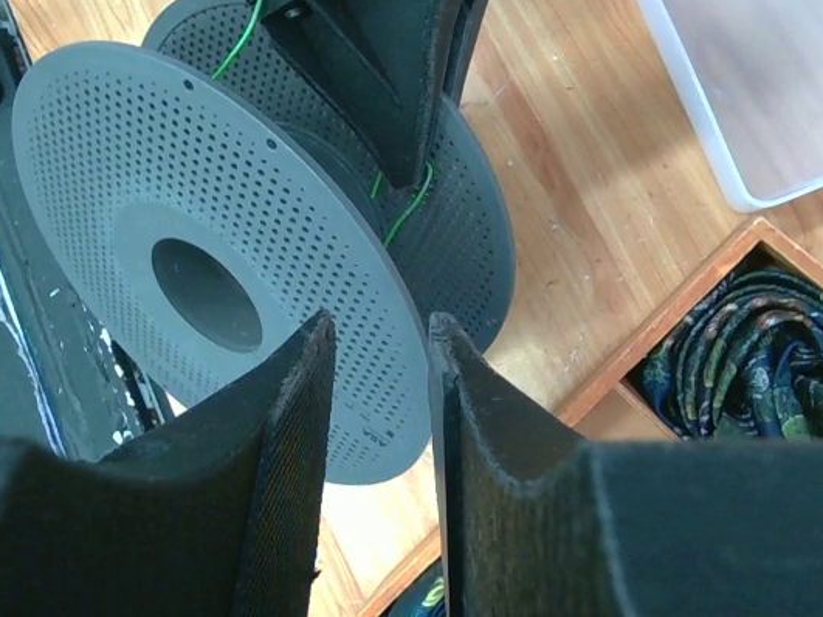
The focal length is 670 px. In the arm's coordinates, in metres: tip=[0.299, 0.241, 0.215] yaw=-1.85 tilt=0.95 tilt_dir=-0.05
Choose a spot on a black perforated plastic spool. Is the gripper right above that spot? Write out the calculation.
Black perforated plastic spool: pixel (451, 248)
Where the gripper would land: (487, 304)
Gap right in the picture ≈ -0.011 m
Gap up in the picture ≈ 0.022 m
Picture right, in the arm's axes = (cos(yaw), sin(yaw)) = (cos(-1.85), sin(-1.85)) = (-0.276, -0.961)
Picture up, in the arm's axes = (-sin(yaw), cos(yaw)) = (0.961, -0.276)
Move = gap right × picture right + gap up × picture up = -0.011 × (-0.276, -0.961) + 0.022 × (0.961, -0.276) = (0.024, 0.004) m
Target = tip + move = (0.299, 0.241) + (0.024, 0.004) = (0.323, 0.245) m
Length of the move = √(0.024² + 0.004²) = 0.024 m
Lined up (within 0.02 m)? 0.024 ≥ 0.02, so no
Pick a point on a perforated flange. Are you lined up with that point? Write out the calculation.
Perforated flange: pixel (210, 236)
Where the gripper would land: (487, 304)
Gap right in the picture ≈ -0.081 m
Gap up in the picture ≈ 0.025 m
Picture right, in the arm's axes = (cos(yaw), sin(yaw)) = (cos(-1.85), sin(-1.85)) = (-0.276, -0.961)
Picture up, in the arm's axes = (-sin(yaw), cos(yaw)) = (0.961, -0.276)
Move = gap right × picture right + gap up × picture up = -0.081 × (-0.276, -0.961) + 0.025 × (0.961, -0.276) = (0.046, 0.071) m
Target = tip + move = (0.299, 0.241) + (0.046, 0.071) = (0.345, 0.312) m
Length of the move = √(0.046² + 0.071²) = 0.085 m
Lined up (within 0.02 m)? 0.085 ≥ 0.02, so no
